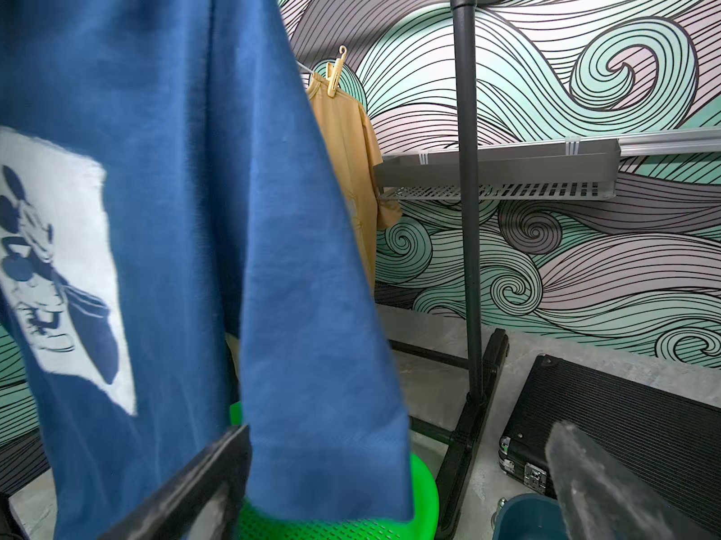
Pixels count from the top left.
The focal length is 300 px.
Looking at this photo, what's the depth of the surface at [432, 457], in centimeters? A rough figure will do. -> It's 47 cm away.
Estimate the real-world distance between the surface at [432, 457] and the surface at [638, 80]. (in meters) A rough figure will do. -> Roughly 0.63 m in a straight line.
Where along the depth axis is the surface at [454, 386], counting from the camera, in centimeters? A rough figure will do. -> Somewhere near 58 cm.
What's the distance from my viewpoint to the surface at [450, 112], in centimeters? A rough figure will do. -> 60 cm.
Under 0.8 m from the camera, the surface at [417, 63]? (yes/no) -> Yes
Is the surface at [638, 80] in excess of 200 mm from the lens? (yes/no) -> Yes
